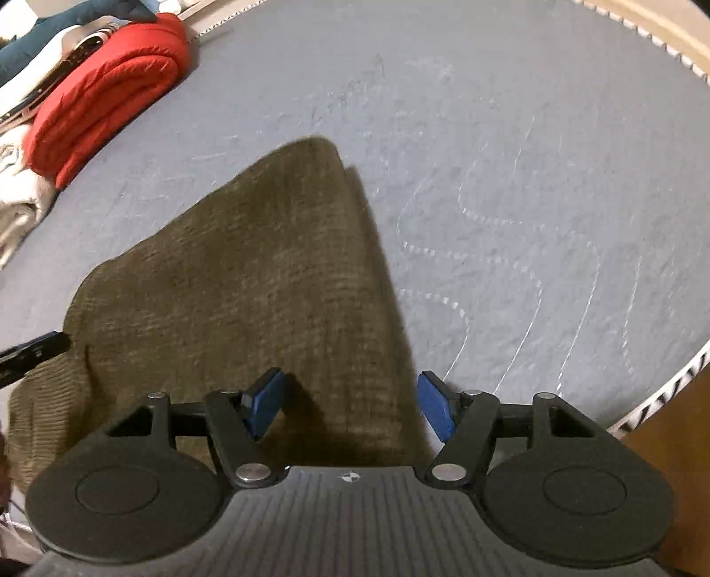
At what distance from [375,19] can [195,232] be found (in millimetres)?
497

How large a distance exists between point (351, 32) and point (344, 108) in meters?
0.259

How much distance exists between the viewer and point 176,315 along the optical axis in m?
0.195

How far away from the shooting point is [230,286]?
189 millimetres

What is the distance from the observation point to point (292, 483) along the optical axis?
56 millimetres

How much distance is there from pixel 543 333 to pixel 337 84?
0.343 m

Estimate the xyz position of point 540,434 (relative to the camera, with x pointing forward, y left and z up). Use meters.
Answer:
(0.066, -0.045, -0.033)

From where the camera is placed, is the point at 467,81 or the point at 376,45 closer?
the point at 467,81

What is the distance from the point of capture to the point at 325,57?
1.260ft

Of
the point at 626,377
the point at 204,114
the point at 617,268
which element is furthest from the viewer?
the point at 204,114

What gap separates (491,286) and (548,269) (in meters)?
0.039

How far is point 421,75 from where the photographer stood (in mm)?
291

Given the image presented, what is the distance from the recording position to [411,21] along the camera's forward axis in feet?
1.217

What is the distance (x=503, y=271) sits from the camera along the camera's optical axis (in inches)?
7.12

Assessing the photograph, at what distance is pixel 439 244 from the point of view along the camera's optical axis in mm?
202

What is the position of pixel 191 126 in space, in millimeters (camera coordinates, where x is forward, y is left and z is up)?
(432, 263, 278)

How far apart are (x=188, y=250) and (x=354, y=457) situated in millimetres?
173

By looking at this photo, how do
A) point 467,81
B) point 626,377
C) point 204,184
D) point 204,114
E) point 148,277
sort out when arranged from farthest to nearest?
point 204,114, point 204,184, point 467,81, point 148,277, point 626,377

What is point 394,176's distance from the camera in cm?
23.9

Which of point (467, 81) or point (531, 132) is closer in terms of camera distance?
point (531, 132)

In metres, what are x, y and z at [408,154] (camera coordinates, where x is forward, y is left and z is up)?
(0.244, -0.043, 0.116)

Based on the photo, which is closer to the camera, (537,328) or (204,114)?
(537,328)

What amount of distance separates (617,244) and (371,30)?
18.50 inches
